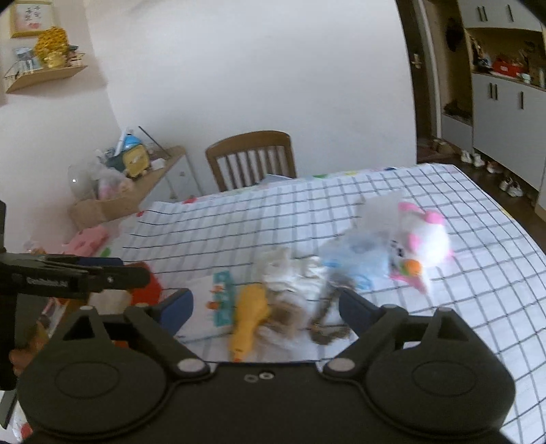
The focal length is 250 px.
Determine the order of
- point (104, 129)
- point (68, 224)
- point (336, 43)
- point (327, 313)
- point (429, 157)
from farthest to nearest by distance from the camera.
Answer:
point (429, 157) → point (104, 129) → point (336, 43) → point (68, 224) → point (327, 313)

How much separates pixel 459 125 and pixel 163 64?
2.84m

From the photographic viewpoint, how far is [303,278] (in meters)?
0.35

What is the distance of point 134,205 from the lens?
80.3cm

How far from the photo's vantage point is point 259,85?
110.9 centimetres

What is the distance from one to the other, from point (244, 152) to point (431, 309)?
1166 millimetres

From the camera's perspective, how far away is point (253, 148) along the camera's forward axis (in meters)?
1.21

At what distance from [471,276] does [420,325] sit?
1.087ft

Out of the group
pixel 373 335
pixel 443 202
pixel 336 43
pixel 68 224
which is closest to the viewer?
pixel 373 335

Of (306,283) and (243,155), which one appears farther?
(243,155)

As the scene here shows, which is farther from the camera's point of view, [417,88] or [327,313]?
[417,88]

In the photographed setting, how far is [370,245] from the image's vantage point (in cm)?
36.3

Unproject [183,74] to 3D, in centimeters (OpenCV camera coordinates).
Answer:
(-43.3, -80.5, 106.4)

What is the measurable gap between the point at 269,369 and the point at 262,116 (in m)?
1.31

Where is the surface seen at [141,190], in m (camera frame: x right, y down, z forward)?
(-0.498, -0.165, 0.905)

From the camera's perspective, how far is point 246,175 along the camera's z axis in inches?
53.18

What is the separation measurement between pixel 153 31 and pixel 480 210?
5.008ft

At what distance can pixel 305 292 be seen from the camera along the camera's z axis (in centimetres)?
34.8

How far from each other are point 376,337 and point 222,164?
1.35 metres

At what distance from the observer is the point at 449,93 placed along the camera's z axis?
6.945 ft

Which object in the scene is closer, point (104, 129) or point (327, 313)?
point (327, 313)

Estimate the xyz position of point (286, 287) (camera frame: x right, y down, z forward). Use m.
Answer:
(0.025, 0.076, 0.348)

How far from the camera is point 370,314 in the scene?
3.65 inches
